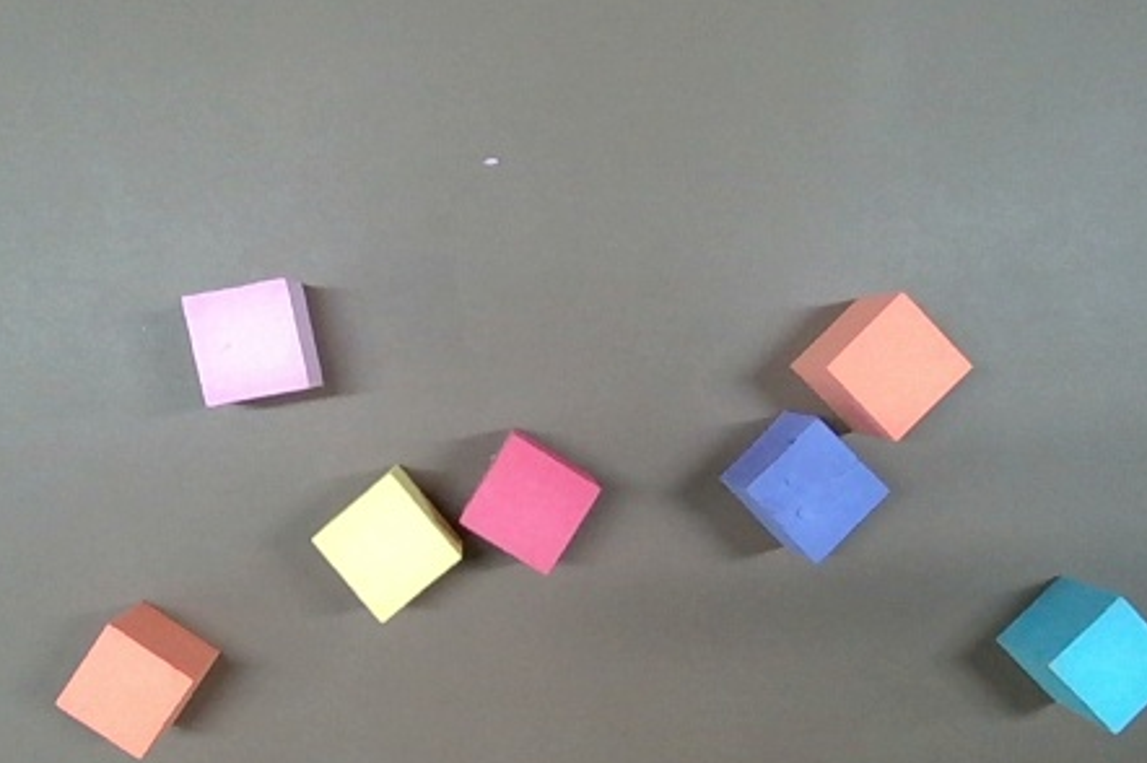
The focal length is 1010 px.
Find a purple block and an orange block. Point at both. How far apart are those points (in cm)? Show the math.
Purple block: at (250, 330), depth ≈ 56.2 cm
Orange block: at (136, 681), depth ≈ 58.1 cm
Offset in the image plane ≈ 21.2 cm
Depth offset = 58.1 - 56.2 = 1.9 cm
Total distance = sqrt(offset in the image plane^2 + depth offset^2) = sqrt(21.2^2 + 1.9^2) = 21.3 cm
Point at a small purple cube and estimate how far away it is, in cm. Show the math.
Location: (803, 484)
Edge pixels: (760, 439), (851, 531)
Size in pixels = sqrt((851 - 760)^2 + (531 - 439)^2) = 129 px
True size ≈ 7.5 cm
Depth = focal length * true size / size in pixels = 1010 * 7.5 / 129 = 58.7 cm
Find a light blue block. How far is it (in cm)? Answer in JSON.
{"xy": [1080, 639], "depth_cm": 58.3}
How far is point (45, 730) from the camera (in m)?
0.65
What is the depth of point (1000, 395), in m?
0.63
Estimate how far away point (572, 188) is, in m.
0.61
